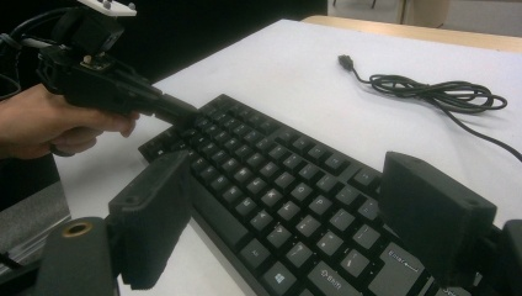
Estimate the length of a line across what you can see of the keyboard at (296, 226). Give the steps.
Physical size ≈ 12.6 cm
Edges: (240, 273), (370, 167)
Size in pixels = √((370 − 240)² + (273 − 167)²) = 168 px
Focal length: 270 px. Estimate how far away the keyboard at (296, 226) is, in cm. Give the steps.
Distance = focal length × physical size / size in pixels = 270 × 12.6 / 168 = 20.2 cm
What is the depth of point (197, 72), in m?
0.47
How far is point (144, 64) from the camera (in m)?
0.49
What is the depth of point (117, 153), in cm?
33.6
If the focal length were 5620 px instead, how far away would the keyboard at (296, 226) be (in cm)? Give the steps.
Distance = focal length × physical size / size in pixels = 5620 × 12.6 / 168 = 421.5 cm
